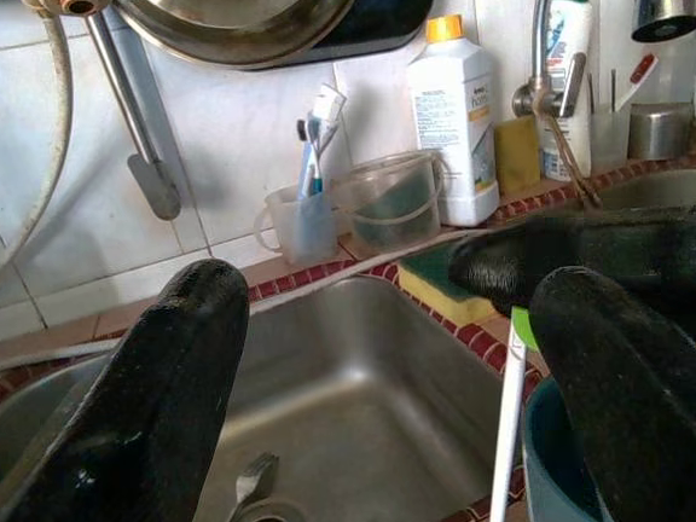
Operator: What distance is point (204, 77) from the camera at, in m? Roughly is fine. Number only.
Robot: 0.52
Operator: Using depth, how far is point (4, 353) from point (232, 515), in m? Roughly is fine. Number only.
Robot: 0.29
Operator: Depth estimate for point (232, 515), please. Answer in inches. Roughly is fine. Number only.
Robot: 18
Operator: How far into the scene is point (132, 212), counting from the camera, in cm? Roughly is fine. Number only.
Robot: 54
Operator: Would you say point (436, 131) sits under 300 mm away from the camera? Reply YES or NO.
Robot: NO
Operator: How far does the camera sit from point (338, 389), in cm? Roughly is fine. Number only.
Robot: 57
